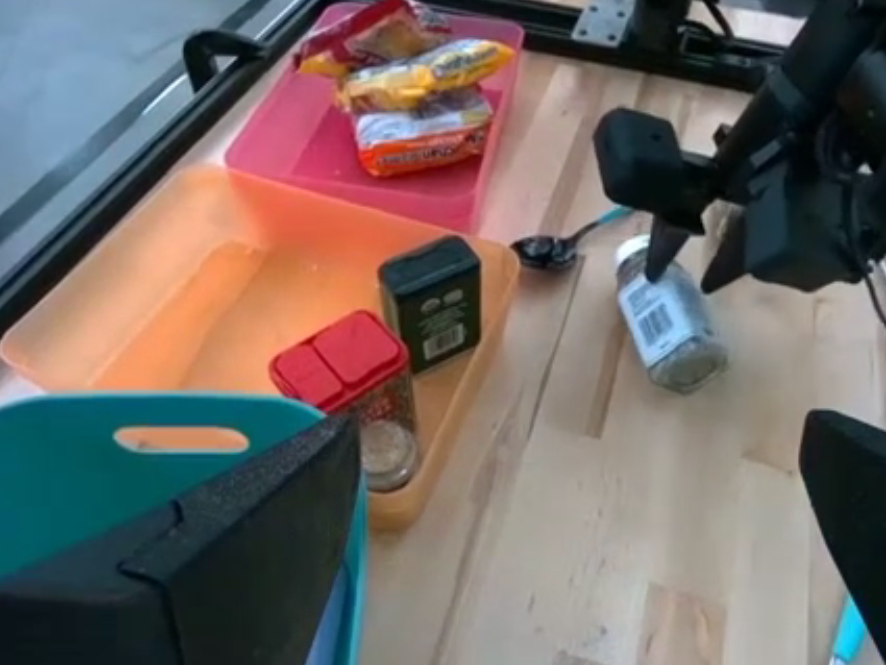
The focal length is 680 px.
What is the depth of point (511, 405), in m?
0.44
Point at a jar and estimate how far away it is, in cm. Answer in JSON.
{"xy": [680, 349], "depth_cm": 42.6}
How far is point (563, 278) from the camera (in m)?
0.51
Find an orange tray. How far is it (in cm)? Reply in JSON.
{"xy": [236, 263], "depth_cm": 50.4}
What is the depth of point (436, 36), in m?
0.58
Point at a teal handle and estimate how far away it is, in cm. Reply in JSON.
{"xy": [847, 647], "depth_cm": 34.9}
